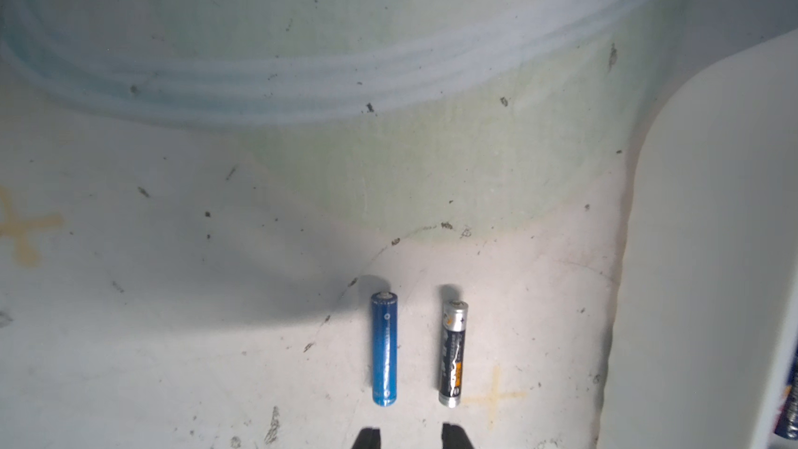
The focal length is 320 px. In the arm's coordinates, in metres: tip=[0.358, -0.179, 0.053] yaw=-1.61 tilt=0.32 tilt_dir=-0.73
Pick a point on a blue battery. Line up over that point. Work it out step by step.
Blue battery: at (384, 301)
Where the gripper would land: (395, 363)
Error right in the image ≈ -0.004 m
Error up in the image ≈ 0.026 m
Image right, in the arm's axes = (cos(yaw), sin(yaw)) = (cos(-1.61), sin(-1.61)) = (-0.039, -0.999)
Image up, in the arm's axes = (-sin(yaw), cos(yaw)) = (0.999, -0.039)
Move = error right * image right + error up * image up = -0.004 * (-0.039, -0.999) + 0.026 * (0.999, -0.039) = (0.026, 0.003) m
Target = tip + move = (0.358, -0.179) + (0.026, 0.003) = (0.384, -0.176) m
Distance to move = sqrt(0.026^2 + 0.003^2) = 0.026 m
Already lined up (within 0.02 m)? 0.026 >= 0.02, so no
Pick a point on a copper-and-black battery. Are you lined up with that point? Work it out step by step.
Copper-and-black battery: at (456, 307)
Where the gripper would land: (395, 363)
Error right in the image ≈ 0.025 m
Error up in the image ≈ 0.021 m
Image right, in the arm's axes = (cos(yaw), sin(yaw)) = (cos(-1.61), sin(-1.61)) = (-0.039, -0.999)
Image up, in the arm's axes = (-sin(yaw), cos(yaw)) = (0.999, -0.039)
Move = error right * image right + error up * image up = 0.025 * (-0.039, -0.999) + 0.021 * (0.999, -0.039) = (0.020, -0.026) m
Target = tip + move = (0.358, -0.179) + (0.020, -0.026) = (0.378, -0.205) m
Distance to move = sqrt(0.020^2 + (-0.026)^2) = 0.033 m
Lined up (within 0.02 m)? 0.033 >= 0.02, so no
